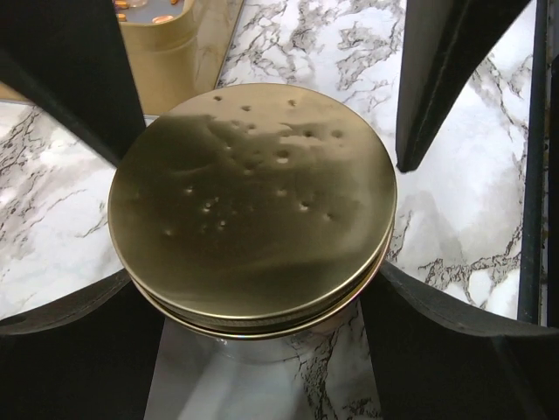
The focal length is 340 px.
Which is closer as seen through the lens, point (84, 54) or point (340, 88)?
point (84, 54)

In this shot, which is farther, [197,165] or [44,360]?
[197,165]

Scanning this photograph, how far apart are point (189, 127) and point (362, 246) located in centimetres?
6.5

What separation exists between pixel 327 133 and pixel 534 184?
0.488 ft

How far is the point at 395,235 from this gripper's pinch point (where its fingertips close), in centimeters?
6.4

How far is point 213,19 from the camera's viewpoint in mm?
192

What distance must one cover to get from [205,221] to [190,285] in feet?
0.057

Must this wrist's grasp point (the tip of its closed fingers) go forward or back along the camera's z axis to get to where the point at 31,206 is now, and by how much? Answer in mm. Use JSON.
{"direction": "forward", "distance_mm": 19}

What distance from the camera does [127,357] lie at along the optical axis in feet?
0.325

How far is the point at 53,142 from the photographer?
18.9 cm

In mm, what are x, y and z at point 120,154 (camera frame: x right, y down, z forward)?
(-51, -19, 107)

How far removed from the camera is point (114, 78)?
10.1 centimetres

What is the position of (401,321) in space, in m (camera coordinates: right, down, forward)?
(0.033, 0.030, 0.095)

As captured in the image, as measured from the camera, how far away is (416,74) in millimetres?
88

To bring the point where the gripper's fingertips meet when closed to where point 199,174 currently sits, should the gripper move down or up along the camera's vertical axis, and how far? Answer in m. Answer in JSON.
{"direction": "up", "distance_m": 0.030}

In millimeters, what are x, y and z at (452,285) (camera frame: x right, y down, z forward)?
(77, 32, 155)

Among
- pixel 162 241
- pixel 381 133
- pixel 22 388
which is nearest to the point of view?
pixel 22 388

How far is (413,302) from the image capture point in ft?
0.288

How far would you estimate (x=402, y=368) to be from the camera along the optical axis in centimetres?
9.5

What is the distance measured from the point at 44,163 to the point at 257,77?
0.435 feet

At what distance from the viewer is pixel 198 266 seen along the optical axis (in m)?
0.084

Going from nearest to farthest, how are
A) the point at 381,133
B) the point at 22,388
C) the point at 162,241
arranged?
the point at 22,388 → the point at 162,241 → the point at 381,133

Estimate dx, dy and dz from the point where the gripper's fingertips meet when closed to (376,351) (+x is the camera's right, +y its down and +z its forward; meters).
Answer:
(0.040, 0.030, -0.029)

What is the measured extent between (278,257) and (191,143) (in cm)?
4.6

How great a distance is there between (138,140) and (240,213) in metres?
0.044

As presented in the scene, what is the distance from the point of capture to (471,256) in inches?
6.37

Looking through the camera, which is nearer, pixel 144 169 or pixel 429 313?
pixel 429 313
